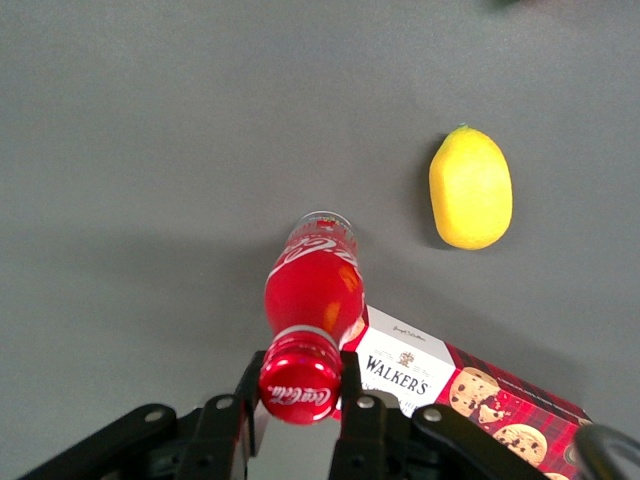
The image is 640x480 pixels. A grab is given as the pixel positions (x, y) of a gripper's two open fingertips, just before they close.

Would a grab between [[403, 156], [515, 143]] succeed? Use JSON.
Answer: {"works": true}

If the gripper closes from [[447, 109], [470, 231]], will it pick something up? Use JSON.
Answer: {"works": false, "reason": "finger_hits_object"}

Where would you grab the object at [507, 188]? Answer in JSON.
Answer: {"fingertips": [[403, 198], [519, 193]]}

